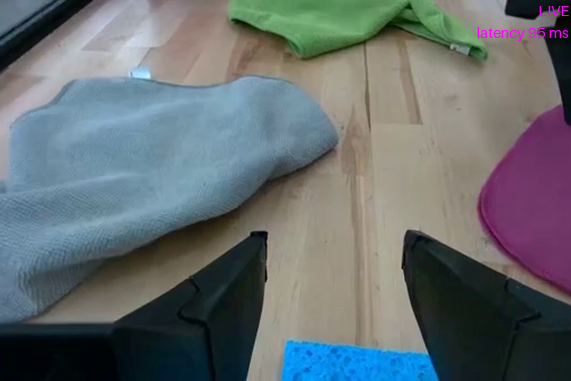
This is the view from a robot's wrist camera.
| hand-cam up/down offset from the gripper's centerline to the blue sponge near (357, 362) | 8 cm down |
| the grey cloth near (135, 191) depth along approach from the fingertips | 11 cm |
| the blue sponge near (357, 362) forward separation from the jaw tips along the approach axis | 3 cm |
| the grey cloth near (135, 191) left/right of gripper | left |
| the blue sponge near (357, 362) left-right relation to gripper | right |
